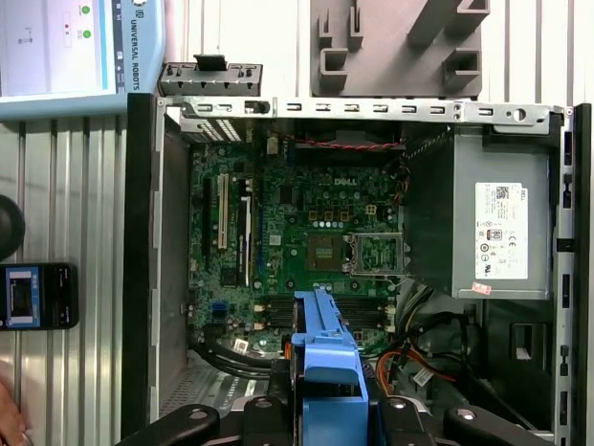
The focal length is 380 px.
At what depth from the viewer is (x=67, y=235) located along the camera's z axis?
1.519ft

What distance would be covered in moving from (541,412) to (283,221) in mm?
304

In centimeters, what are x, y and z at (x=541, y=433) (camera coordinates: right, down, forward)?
(19.3, 16.5, 29.1)

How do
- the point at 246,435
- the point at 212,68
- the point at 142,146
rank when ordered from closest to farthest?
the point at 246,435 → the point at 142,146 → the point at 212,68

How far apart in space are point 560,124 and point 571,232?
84mm

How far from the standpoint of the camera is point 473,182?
30.3 cm

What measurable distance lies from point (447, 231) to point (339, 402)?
0.757ft

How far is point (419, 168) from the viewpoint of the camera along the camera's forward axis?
1.291ft

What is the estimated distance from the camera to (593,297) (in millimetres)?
296

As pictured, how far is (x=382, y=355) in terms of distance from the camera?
414 mm

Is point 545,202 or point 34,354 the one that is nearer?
point 545,202

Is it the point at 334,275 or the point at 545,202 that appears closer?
the point at 545,202

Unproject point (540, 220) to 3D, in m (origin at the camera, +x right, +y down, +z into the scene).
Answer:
(0.197, -0.002, 0.300)

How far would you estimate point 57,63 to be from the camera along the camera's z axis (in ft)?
1.432

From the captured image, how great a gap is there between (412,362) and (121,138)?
435mm

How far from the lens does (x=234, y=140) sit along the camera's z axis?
0.431m

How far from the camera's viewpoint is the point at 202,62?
0.331 metres
